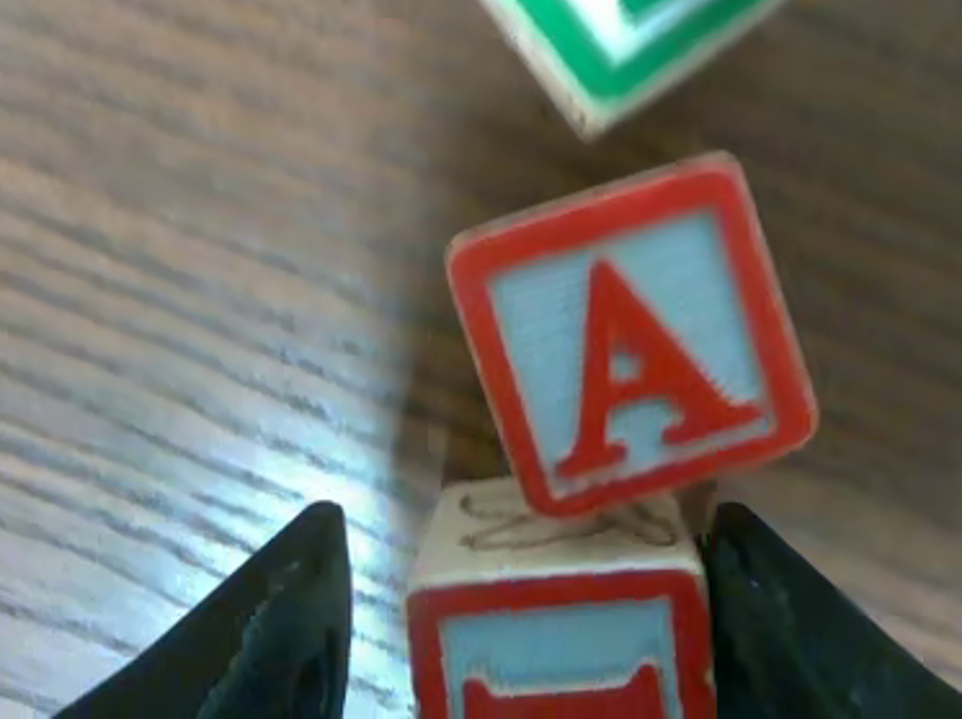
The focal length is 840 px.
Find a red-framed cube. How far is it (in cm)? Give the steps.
Pixel: (617, 289)
Opposite edges: (485, 386), (780, 293)
Span in the image = sqrt((780 - 485)^2 + (386 - 293)^2) = 309 px
Actual span ≈ 2.9 cm
Distance = focal length * actual span / span in the image = 840 * 2.9 / 309 = 7.9 cm
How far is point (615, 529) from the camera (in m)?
0.084
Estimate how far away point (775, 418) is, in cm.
8.0
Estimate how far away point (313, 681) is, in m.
0.085
